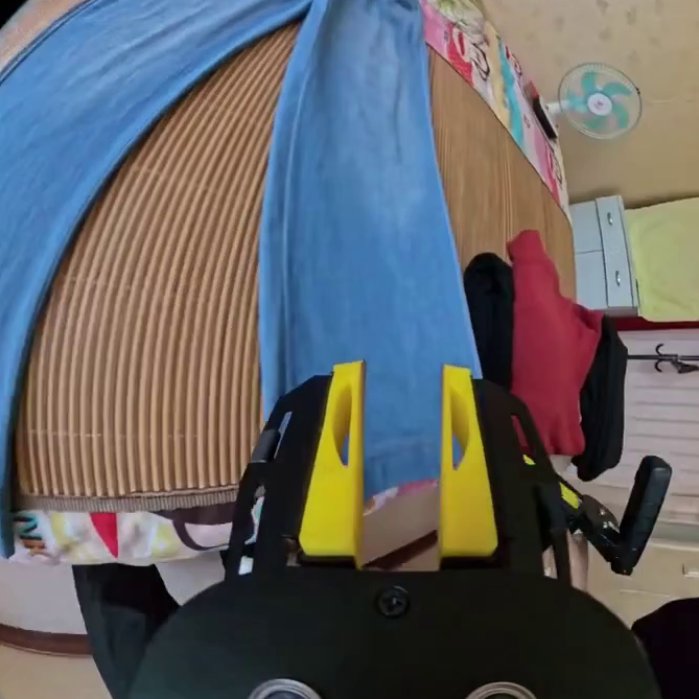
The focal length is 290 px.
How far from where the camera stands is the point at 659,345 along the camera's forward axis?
1.121m

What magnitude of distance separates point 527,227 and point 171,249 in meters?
0.602

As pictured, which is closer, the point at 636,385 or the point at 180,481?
the point at 180,481

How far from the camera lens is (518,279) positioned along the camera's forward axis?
0.280 metres

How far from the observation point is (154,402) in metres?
0.148

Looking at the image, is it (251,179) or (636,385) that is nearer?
(251,179)

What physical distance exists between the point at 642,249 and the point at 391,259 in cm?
197.8

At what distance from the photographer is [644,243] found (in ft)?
3.670

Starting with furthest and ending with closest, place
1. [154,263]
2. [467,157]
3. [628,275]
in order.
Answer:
[628,275], [467,157], [154,263]

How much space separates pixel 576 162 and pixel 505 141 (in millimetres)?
1250

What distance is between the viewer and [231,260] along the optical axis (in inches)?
7.05

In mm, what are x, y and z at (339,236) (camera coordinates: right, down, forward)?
(-10, -88, 225)

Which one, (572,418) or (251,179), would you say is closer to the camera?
(251,179)

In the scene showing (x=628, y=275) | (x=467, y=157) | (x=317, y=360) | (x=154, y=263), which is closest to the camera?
(x=154, y=263)

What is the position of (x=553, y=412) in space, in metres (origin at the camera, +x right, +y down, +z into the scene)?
(0.224, 0.068, 0.269)

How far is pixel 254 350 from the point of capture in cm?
18.6

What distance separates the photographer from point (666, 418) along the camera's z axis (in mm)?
1102

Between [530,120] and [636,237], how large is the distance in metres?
1.281

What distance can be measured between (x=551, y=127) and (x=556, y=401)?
1.144 metres

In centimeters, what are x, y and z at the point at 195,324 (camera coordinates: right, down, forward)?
(-9.2, -1.6, 16.6)

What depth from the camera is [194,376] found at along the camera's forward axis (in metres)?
0.163

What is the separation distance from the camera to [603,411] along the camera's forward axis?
319 mm

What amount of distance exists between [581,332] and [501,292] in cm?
14.1
